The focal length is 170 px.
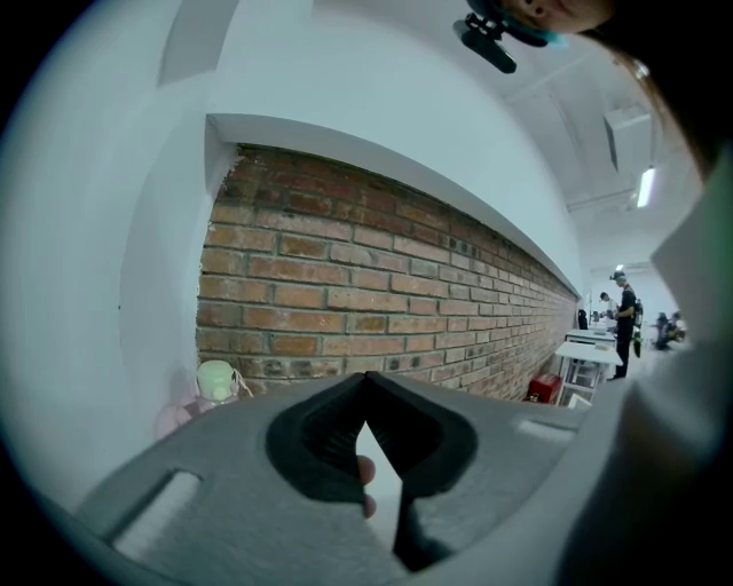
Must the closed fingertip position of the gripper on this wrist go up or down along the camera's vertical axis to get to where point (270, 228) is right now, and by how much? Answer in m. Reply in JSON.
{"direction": "up", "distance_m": 0.196}

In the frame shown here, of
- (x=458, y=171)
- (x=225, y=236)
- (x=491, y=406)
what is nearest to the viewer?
(x=491, y=406)

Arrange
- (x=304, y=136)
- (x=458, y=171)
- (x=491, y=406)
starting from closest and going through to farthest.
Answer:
(x=491, y=406)
(x=304, y=136)
(x=458, y=171)

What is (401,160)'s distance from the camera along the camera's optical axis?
1.141 feet

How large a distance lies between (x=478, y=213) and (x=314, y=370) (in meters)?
0.716

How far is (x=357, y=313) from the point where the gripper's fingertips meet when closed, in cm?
32.7

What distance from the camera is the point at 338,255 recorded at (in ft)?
1.370

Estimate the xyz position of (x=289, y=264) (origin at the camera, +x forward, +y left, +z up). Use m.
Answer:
(0.374, 0.176, 0.057)

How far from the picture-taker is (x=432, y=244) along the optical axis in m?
0.540

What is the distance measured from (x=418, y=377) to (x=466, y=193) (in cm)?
58.4

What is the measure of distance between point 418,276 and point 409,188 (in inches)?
11.47

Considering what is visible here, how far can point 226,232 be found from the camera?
31.8cm

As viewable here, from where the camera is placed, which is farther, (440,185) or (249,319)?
(440,185)

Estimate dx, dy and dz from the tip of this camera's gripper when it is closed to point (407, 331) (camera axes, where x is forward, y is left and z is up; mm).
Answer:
(382, -113, -69)

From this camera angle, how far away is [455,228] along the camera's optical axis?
58.8 centimetres

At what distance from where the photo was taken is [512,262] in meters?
0.779

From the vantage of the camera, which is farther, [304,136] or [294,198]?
[294,198]

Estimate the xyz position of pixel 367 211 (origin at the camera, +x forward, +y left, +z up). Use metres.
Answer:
(0.452, -0.003, 0.217)

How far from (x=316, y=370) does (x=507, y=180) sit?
98.9 cm

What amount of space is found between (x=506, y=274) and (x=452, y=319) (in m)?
0.491

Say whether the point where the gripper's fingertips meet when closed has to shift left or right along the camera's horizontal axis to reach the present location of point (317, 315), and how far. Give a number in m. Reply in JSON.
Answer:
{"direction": "left", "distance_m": 0.122}

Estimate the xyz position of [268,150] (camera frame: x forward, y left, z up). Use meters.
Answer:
(0.345, 0.256, 0.367)

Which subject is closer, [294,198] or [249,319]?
[249,319]

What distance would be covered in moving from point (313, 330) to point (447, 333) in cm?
44.3

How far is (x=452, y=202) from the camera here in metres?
0.491

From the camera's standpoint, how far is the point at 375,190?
0.461 m

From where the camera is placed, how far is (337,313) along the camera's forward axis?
41.5 centimetres
